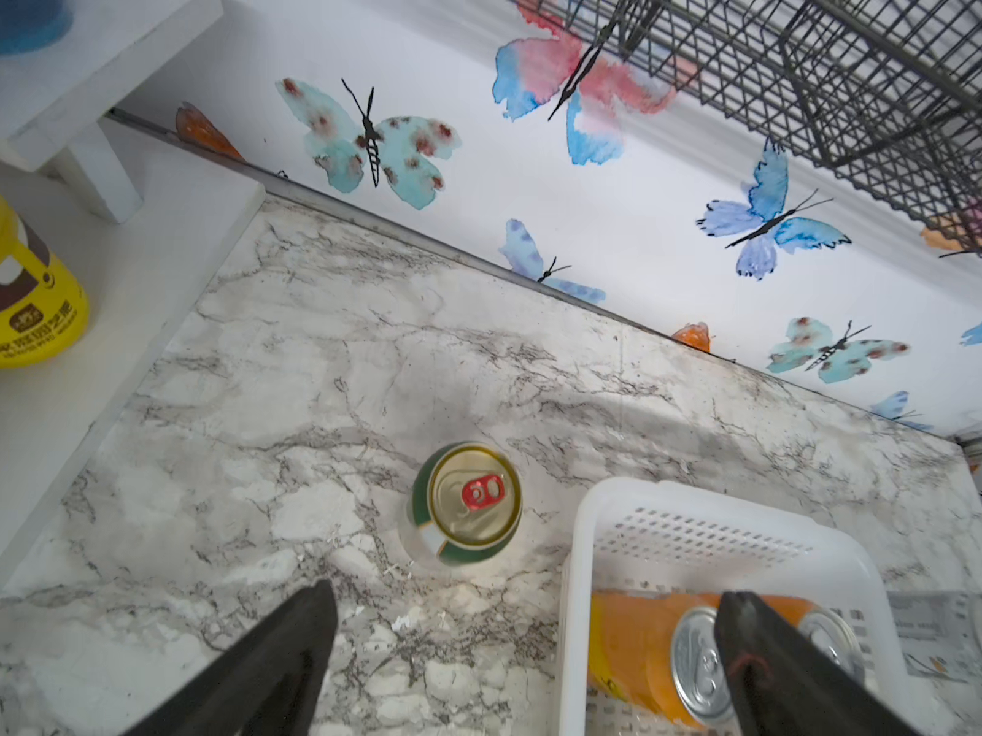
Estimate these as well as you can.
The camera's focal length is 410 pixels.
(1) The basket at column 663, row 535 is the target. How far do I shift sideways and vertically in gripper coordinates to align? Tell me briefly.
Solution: Go 0.105 m right and 0.153 m down.
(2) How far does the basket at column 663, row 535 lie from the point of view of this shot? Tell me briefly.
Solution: About 0.311 m.
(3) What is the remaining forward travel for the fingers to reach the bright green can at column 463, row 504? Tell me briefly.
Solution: Approx. 0.107 m.
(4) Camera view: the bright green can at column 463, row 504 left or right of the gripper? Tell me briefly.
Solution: I'm going with left.
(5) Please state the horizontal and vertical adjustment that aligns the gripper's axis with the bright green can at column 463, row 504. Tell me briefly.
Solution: Move the gripper 0.033 m left and 0.071 m down.
